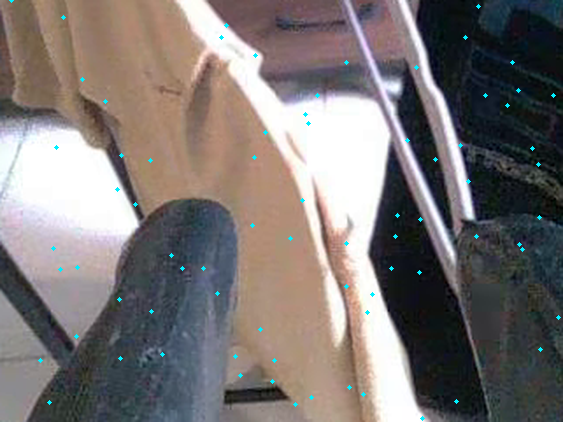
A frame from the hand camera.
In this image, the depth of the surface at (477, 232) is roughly 9.5 centimeters.
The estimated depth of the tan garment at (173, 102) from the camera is 33.6 centimeters.
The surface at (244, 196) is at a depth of 33.5 centimeters.
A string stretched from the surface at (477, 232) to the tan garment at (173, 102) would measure 25.9 centimeters.
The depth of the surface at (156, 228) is 8.3 centimeters.
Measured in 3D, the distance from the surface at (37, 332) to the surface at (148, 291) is 63.5 centimeters.
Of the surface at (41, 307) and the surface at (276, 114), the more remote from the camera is the surface at (41, 307).
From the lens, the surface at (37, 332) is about 66.2 centimeters away.
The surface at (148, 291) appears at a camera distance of 7.2 centimeters.
